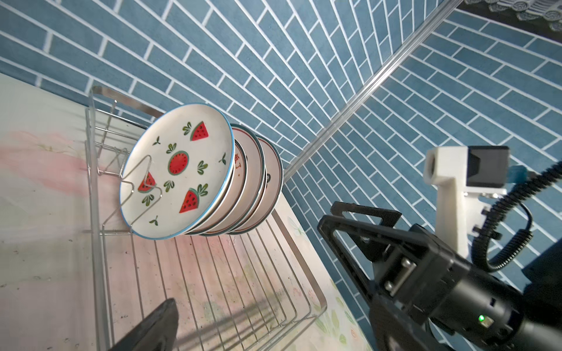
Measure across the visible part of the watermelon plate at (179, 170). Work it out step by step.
Physical size ~ 3.8 cm
Edge pixels: (171, 173), (185, 152)
Size in the image = sqrt((185 - 171)**2 + (173 - 152)**2) = 25 px
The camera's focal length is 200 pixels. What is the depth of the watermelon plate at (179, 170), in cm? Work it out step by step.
Distance from the camera = focal length * physical size / size in the image = 200 * 3.8 / 25 = 30.4 cm
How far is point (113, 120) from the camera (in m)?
0.434
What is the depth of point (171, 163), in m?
0.317
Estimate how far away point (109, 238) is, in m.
0.281
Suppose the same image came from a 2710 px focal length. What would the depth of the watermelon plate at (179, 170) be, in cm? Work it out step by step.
Distance from the camera = focal length * physical size / size in the image = 2710 * 3.8 / 25 = 411.9 cm
